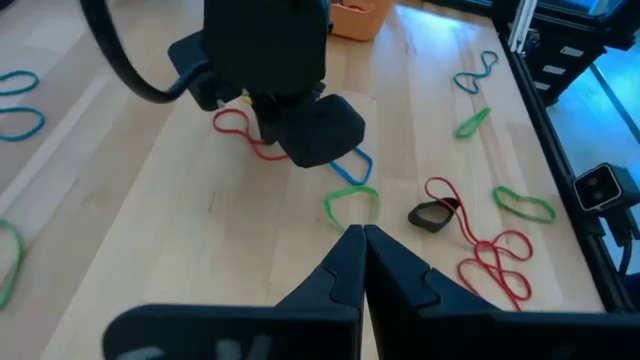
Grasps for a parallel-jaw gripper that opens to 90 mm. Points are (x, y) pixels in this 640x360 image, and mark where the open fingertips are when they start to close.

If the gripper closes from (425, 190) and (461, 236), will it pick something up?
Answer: Yes

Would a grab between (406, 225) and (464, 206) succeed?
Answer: Yes

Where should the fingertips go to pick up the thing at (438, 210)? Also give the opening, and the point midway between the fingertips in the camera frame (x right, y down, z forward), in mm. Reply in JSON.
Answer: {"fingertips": [[426, 196], [450, 238]], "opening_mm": 50, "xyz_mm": [118, 34, 332]}

